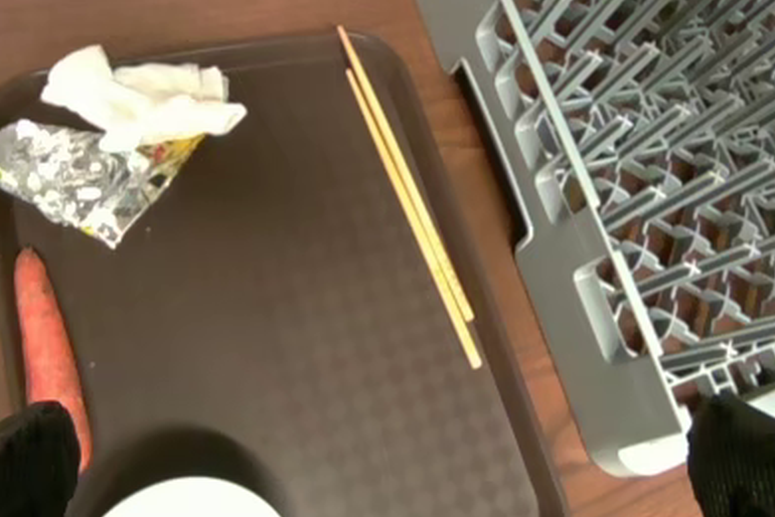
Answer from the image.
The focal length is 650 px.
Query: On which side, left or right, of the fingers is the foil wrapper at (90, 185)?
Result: left
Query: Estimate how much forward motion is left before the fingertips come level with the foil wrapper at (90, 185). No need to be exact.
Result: about 30 centimetres
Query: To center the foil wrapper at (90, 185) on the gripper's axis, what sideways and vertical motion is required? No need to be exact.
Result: left 18 centimetres, down 10 centimetres
